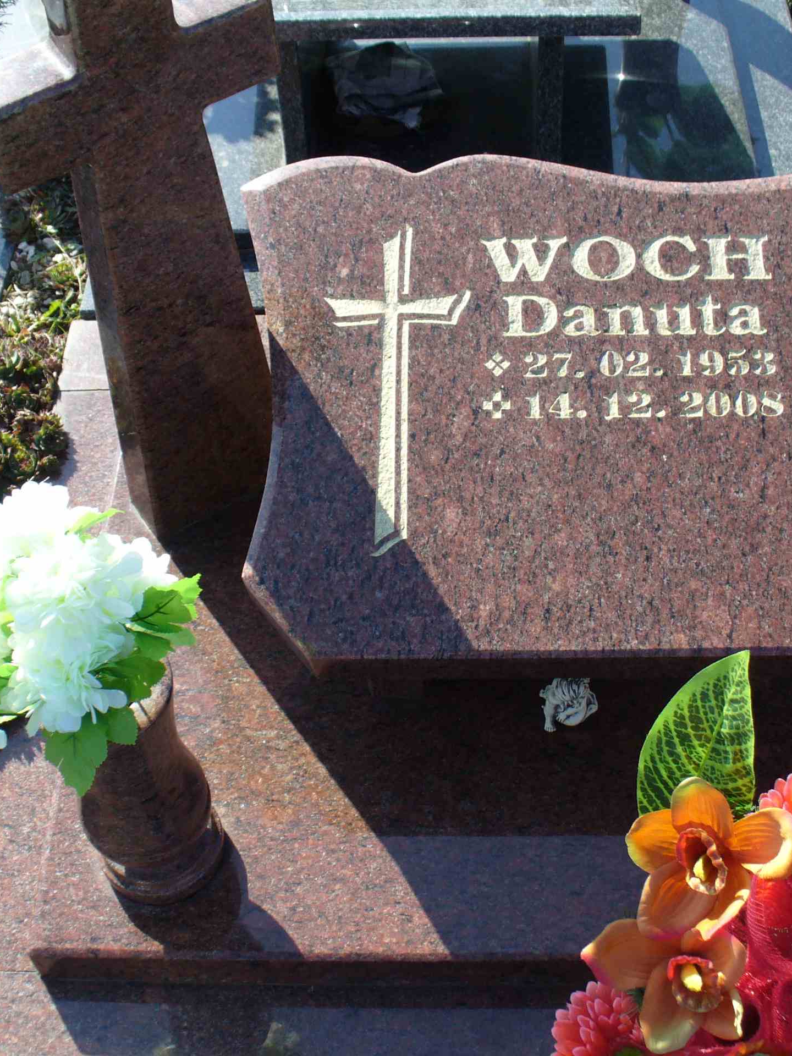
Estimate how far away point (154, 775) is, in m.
1.137
